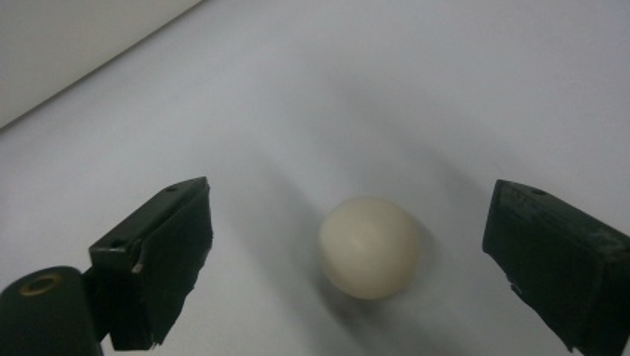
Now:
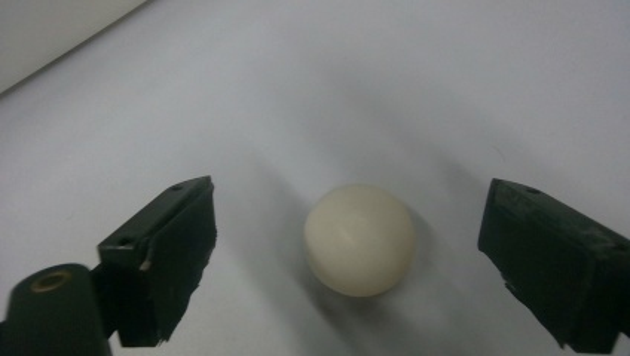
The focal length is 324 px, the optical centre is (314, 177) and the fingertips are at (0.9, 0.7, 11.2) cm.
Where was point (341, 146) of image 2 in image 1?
[349, 159]
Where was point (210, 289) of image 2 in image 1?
[226, 293]
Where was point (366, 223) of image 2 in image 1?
[375, 231]
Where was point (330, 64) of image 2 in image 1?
[337, 79]
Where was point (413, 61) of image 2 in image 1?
[416, 76]
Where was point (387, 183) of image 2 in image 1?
[392, 194]
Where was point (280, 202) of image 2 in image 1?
[294, 212]
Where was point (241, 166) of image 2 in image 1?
[256, 177]
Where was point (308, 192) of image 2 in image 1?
[321, 202]
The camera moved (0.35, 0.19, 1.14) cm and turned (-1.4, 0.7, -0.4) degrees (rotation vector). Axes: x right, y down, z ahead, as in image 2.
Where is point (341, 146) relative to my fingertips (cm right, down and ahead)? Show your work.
Same point in image 1: (349, 159)
Lens distortion: small
Without the rotation = (349, 159) rotated by (1.4, -0.7, 0.4) degrees = (345, 151)
Shift in y = 151 - 146 = 5 px, too small to triangulate
Depth by eye: about 15.5 cm
Right of the camera = (x - centre x) * depth / focal length = (341 - 314) * 15.5 / 324 = 1.3 cm
Down from the camera = (y - centre y) * depth / focal length = (146 - 177) * 15.5 / 324 = -1.5 cm
Offset = (right, down, depth) - fingertips = (1.3, -1.5, 15.5) - (0.9, 0.7, 11.2) = (0.4, -2.2, 4.3) cm
Between the fingers? no
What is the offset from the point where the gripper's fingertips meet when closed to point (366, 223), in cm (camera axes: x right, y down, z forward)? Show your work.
Same point in image 1: (375, 231)
Lens distortion: small
Without the rotation = (375, 231) rotated by (1.4, -0.7, 0.4) degrees = (370, 223)
Shift in x = 370 - 366 = 4 px, too small to triangulate
Depth by eye: about 10.1 cm
Right of the camera = (x - centre x) * depth / focal length = (366 - 314) * 10.1 / 324 = 1.6 cm
Down from the camera = (y - centre y) * depth / focal length = (223 - 177) * 10.1 / 324 = 1.4 cm
Offset = (right, down, depth) - fingertips = (1.6, 1.4, 10.1) - (0.9, 0.7, 11.2) = (0.7, 0.7, -1.1) cm
Between the fingers? yes
